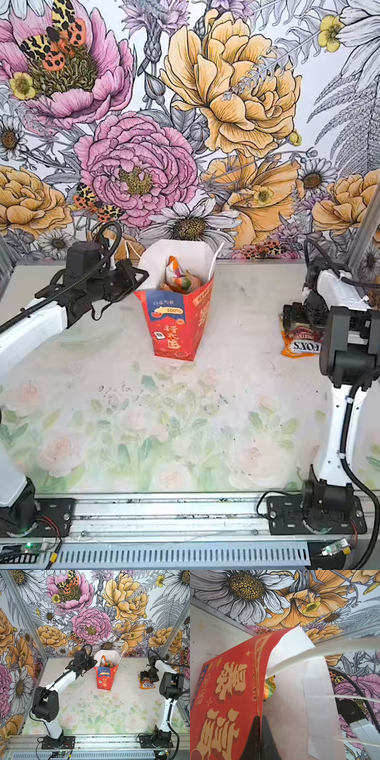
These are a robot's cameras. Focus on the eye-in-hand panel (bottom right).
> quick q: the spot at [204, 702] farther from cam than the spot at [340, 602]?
nope
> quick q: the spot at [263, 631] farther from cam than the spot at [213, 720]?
yep
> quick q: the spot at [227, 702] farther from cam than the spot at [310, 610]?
nope
